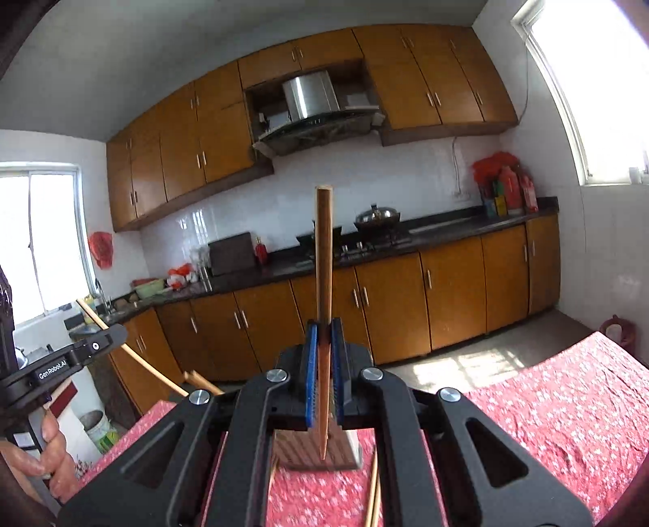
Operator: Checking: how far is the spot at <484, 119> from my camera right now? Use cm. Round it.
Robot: 130 cm.
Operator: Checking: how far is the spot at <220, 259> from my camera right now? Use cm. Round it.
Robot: 198 cm.
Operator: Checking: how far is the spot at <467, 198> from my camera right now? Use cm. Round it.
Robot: 176 cm.
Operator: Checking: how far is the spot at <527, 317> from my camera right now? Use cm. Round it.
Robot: 139 cm.
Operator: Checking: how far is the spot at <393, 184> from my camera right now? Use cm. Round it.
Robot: 181 cm.
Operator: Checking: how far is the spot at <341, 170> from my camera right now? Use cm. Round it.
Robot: 184 cm.
